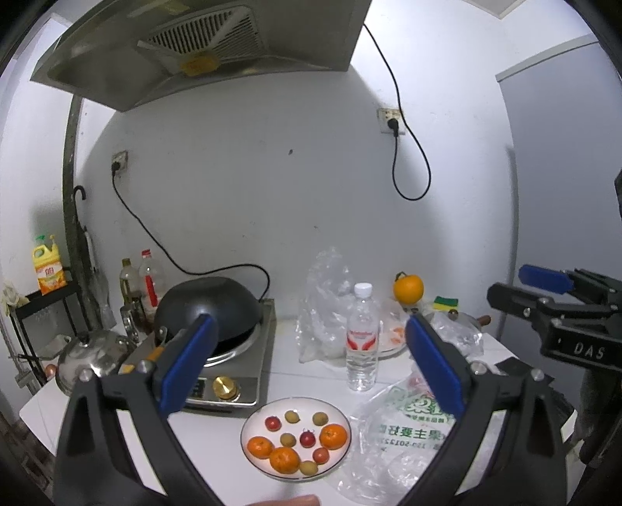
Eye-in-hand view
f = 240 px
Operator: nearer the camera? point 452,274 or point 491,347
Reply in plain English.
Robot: Comparing point 452,274 and point 491,347, the smaller distance from the camera belongs to point 491,347.
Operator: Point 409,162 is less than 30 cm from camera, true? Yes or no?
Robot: no
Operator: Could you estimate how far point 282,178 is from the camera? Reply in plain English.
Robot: The z-distance from the camera to point 282,178 is 69.7 cm.
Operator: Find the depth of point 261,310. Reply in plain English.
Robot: The z-distance from the camera to point 261,310 is 62.5 cm.
